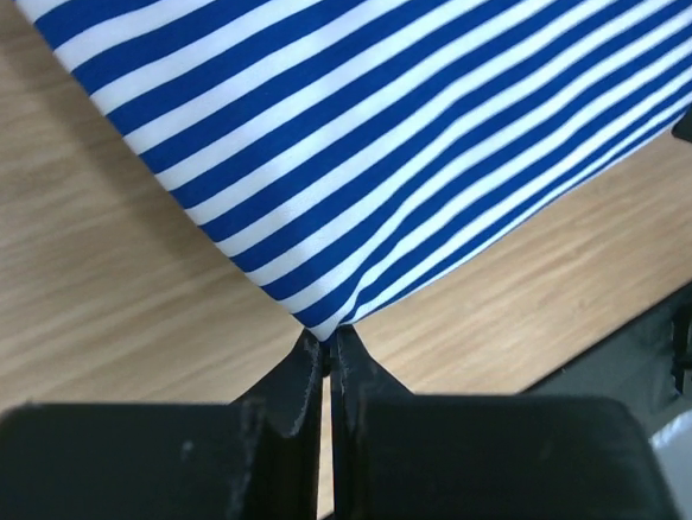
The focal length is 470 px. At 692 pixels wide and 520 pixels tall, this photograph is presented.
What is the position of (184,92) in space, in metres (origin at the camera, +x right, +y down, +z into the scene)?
(-0.038, -0.039, 0.108)

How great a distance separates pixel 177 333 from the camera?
150mm

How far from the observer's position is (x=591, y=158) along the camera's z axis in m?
0.17

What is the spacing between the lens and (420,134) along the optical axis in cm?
13.4

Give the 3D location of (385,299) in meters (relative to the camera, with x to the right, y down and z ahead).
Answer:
(0.012, 0.013, 0.146)

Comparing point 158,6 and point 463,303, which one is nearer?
point 158,6

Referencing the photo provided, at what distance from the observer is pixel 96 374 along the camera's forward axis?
0.14 metres

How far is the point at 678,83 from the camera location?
0.550ft

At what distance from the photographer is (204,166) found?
0.11m

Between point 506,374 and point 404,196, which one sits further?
point 506,374

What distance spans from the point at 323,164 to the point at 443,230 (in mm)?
46

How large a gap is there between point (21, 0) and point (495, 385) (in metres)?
0.23

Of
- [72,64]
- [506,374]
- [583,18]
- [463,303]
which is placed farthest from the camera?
[506,374]

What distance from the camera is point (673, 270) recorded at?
27.4 cm

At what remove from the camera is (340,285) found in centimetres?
13.2

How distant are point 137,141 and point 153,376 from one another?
80mm

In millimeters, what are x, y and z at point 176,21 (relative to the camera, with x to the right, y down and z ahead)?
(-38, -54, 105)

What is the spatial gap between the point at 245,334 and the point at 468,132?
0.10m

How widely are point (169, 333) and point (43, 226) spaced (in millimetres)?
48

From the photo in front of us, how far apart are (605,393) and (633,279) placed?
72mm

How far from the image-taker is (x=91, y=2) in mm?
99

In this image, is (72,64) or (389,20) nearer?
(72,64)

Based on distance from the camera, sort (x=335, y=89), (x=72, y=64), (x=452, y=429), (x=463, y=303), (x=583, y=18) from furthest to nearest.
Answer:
(x=463, y=303), (x=583, y=18), (x=335, y=89), (x=72, y=64), (x=452, y=429)
